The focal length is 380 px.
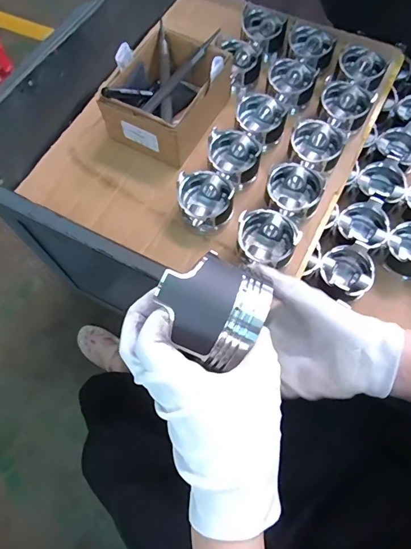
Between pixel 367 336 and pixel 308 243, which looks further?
pixel 308 243

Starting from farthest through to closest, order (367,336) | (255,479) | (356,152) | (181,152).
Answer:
(356,152) > (181,152) > (367,336) > (255,479)

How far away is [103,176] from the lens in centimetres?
66.7

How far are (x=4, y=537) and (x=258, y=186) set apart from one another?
1.075 m

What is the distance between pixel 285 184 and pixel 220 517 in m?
0.511

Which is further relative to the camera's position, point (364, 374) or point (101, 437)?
point (101, 437)

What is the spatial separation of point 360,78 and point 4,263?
1.138 m

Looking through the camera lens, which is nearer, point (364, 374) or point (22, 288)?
point (364, 374)

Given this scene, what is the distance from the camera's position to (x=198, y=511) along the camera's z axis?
233 mm

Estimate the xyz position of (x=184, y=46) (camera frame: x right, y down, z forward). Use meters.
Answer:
(-0.037, -0.404, 0.676)

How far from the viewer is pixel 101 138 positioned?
68.3 cm

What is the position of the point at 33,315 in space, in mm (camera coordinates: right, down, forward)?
(-528, 125, 1172)

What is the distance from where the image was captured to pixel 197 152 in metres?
0.669

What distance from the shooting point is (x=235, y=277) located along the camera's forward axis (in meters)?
0.278

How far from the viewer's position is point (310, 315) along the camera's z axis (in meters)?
0.314

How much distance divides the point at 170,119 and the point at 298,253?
330mm

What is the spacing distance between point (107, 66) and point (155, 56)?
127mm

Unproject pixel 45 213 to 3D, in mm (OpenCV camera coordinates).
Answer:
(-205, -77, 488)

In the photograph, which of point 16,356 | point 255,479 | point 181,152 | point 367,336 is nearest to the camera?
point 255,479

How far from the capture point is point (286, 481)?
0.366 metres

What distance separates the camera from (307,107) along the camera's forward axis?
74.5 centimetres

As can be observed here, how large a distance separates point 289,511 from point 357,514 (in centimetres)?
6.0

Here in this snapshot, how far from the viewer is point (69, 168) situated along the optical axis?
68.1cm
